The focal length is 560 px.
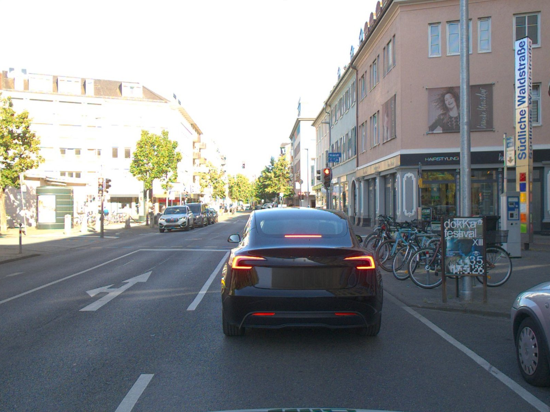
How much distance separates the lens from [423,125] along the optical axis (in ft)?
88.6

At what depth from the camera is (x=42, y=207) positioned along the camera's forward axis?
36293mm

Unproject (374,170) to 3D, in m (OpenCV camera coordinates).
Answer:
(6.01, -2.06, 33.31)

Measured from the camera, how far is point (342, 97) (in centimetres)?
4637

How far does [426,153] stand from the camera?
26.8m

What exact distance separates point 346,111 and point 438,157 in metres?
19.0

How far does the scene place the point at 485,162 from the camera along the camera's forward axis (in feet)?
85.4

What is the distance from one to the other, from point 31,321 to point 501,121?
930 inches

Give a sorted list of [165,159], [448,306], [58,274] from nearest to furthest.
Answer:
[448,306] → [58,274] → [165,159]

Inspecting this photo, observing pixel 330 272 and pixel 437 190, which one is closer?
pixel 330 272

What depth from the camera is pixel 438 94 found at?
2672cm

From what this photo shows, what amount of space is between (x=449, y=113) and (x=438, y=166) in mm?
2504

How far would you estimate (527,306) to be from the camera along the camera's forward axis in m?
4.98

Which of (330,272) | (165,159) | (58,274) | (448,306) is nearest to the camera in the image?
(330,272)

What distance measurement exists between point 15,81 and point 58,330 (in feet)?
260

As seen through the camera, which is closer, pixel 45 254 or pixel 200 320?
pixel 200 320

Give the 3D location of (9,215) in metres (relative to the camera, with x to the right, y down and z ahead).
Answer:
(-19.01, 0.64, 40.08)

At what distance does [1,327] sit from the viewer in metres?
7.09

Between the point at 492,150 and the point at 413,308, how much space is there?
19.9 m

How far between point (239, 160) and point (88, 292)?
5516 centimetres

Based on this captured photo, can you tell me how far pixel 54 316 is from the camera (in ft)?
25.5

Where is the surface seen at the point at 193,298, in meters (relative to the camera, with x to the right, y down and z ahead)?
(-1.32, 1.44, 9.05)

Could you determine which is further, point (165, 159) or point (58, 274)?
point (165, 159)
